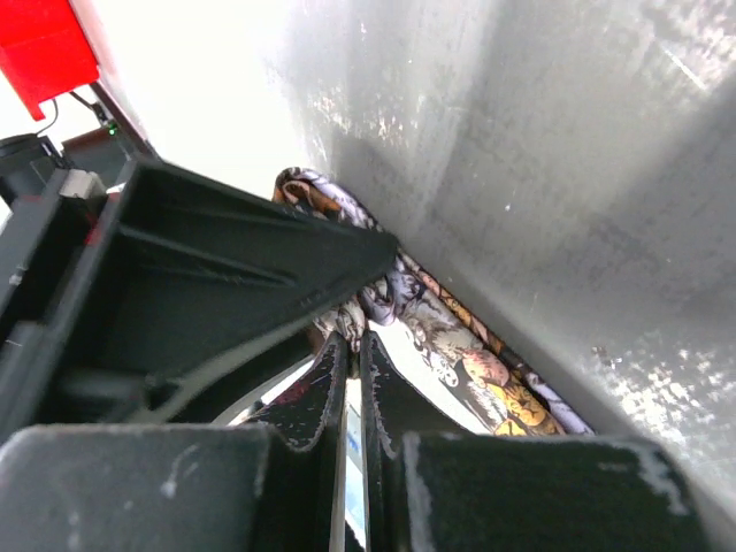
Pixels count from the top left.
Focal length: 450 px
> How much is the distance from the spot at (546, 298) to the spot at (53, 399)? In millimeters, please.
112
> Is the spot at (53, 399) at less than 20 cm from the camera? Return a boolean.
true
